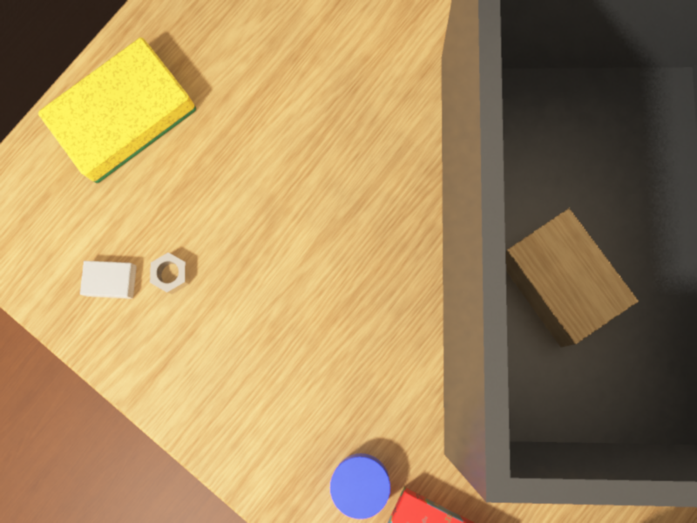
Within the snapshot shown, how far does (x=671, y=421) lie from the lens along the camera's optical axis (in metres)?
0.523

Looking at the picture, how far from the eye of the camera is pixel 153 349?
55.1 cm

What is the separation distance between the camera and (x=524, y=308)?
0.541m

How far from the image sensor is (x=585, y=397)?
52.8cm

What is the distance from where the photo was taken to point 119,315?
0.557m

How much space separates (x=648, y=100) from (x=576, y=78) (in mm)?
56

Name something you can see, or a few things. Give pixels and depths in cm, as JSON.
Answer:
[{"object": "nut", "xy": [159, 268], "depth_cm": 55.2}]

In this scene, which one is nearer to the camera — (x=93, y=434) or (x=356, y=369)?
(x=356, y=369)

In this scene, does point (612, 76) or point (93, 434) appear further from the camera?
point (93, 434)

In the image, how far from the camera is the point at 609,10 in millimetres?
482

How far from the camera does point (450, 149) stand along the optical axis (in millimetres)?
489

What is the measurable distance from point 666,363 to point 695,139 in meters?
0.170

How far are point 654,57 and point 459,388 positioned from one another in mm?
304

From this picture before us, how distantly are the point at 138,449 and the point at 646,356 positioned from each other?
88.4 cm

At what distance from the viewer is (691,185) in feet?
1.804

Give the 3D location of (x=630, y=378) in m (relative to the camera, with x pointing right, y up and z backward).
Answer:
(0.201, -0.084, -0.529)

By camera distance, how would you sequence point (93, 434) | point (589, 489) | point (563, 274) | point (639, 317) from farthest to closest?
point (93, 434)
point (639, 317)
point (563, 274)
point (589, 489)

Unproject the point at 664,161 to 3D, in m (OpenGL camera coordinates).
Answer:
(0.236, 0.074, -0.554)
